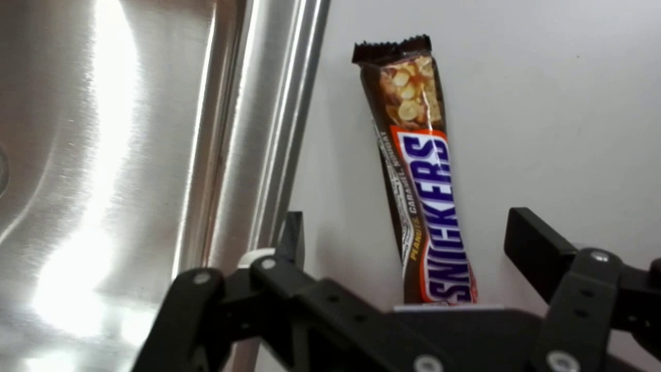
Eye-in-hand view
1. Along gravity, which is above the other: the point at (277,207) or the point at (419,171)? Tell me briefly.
It's the point at (419,171).
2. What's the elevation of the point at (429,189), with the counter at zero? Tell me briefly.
It's 32 millimeters up.
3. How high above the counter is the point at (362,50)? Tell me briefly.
Its height is 17 millimeters.
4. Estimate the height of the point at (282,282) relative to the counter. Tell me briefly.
Its height is 80 millimeters.
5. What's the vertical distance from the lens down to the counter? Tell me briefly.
The camera is at 175 millimeters.
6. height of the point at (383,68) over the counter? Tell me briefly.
Its height is 21 millimeters.
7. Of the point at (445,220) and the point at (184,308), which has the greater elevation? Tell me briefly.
The point at (184,308) is higher.
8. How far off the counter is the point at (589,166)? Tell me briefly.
It's 0 millimeters up.
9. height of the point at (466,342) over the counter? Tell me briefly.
Its height is 103 millimeters.
